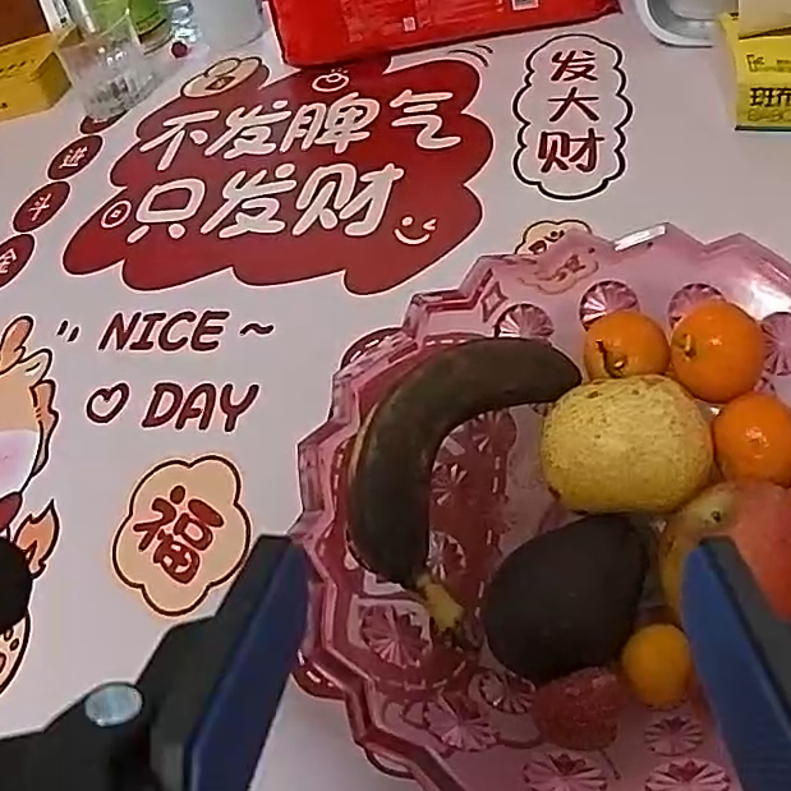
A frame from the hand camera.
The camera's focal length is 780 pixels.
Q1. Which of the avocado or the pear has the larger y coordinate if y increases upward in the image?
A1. the pear

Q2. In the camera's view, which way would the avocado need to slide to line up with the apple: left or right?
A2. right

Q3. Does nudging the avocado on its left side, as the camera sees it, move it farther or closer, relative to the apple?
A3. closer

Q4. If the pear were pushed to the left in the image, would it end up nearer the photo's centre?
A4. yes

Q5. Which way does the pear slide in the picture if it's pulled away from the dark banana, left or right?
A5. right

